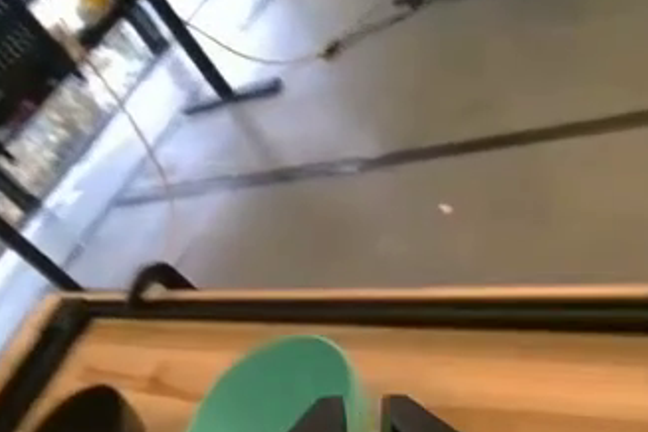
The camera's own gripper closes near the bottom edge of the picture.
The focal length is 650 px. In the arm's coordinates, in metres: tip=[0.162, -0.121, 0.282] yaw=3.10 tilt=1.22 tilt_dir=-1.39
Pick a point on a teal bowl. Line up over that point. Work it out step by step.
Teal bowl: at (298, 371)
Where the gripper would land: below the picture
Gap right in the picture ≈ -0.172 m
Gap up in the picture ≈ 0.268 m
Picture right, in the arm's axes = (cos(yaw), sin(yaw)) = (cos(3.10), sin(3.10)) = (-0.999, 0.042)
Picture up, in the arm's axes = (-sin(yaw), cos(yaw)) = (-0.042, -0.999)
Move = gap right × picture right + gap up × picture up = -0.172 × (-0.999, 0.042) + 0.268 × (-0.042, -0.999) = (0.161, -0.275) m
Target = tip + move = (0.162, -0.121) + (0.161, -0.275) = (0.323, -0.396) m
Length of the move = √(0.161² + (-0.275)²) = 0.319 m
Already lined up (within 0.02 m)? 0.319 ≥ 0.02, so no
